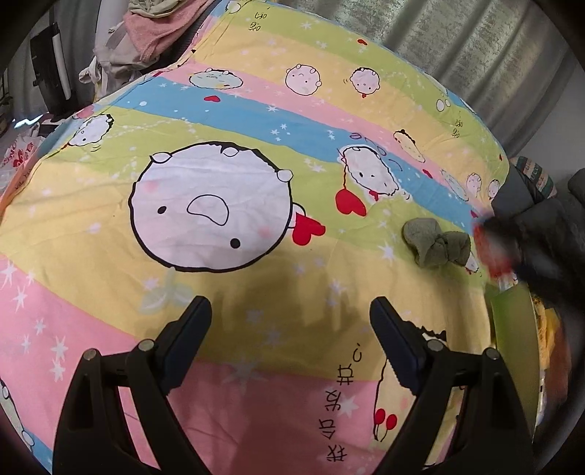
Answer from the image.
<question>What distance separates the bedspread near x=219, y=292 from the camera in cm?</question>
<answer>Roughly 14.2 cm.</answer>
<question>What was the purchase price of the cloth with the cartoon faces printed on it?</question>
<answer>The photo does not show what the cloth cost, so I cannot tell.</answer>
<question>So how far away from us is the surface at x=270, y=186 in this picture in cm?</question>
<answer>Depth: 21.2 cm.</answer>
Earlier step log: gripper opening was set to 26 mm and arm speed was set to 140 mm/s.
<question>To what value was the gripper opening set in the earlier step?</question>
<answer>It was set to 26 mm.</answer>
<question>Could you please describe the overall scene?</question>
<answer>A pastel cloth with pink, yellow, green and blue stripes and cartoon characters covers a broad surface, and a small crumpled grey item rests on it towards the right. Two black gripper fingers reach in from the bottom, and a blurred dark shape intrudes from the right. Further fabrics lie beyond the edges of the cloth, including a pinkish one at the upper left.</answer>
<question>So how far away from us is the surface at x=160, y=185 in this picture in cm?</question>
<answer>The camera is 16.7 cm from the surface at x=160, y=185.</answer>
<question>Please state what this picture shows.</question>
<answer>The picture shows a colourful striped cloth printed with cartoon faces, hearts and stars, with a small grey fabric item lying on it and two black gripper fingers in the foreground.</answer>
